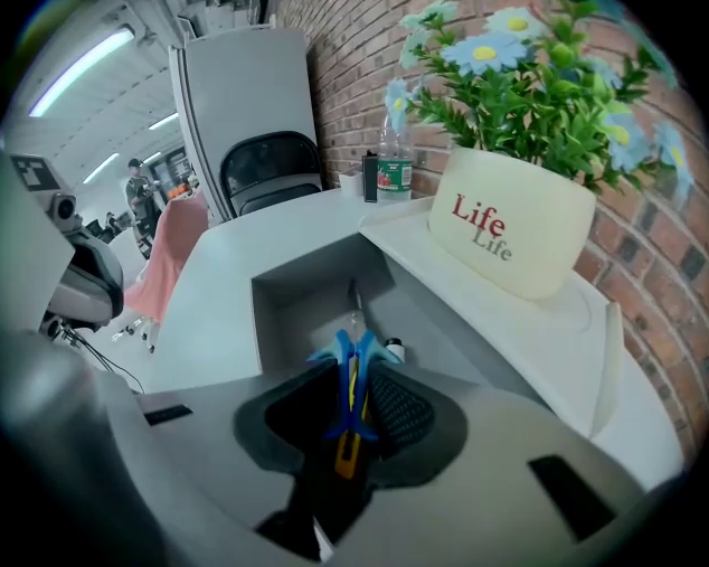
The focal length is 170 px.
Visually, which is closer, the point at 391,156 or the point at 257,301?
the point at 257,301

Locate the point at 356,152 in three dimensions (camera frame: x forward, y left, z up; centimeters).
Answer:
(55.9, -0.6, 51.0)

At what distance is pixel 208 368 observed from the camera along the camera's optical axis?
0.139 meters

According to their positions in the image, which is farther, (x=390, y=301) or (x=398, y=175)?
(x=398, y=175)

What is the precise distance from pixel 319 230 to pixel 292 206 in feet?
0.706

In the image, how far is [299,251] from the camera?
10.96 inches

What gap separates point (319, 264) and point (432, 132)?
1.334 feet

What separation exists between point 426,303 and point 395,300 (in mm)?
36

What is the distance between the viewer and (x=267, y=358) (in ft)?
0.336

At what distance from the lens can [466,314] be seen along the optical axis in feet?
0.291

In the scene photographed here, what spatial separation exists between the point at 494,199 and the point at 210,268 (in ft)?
1.348

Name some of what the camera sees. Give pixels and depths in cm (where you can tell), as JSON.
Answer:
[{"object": "cream flower pot", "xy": [512, 237]}, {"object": "open grey box", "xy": [299, 304], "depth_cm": 18.3}]

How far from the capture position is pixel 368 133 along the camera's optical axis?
453 millimetres

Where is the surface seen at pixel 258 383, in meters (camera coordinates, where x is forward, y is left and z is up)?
(0.065, 0.043, -0.045)

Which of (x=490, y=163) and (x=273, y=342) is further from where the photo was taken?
(x=273, y=342)

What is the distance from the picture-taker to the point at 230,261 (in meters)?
0.280

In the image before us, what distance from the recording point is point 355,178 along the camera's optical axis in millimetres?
434

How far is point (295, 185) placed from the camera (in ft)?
2.260
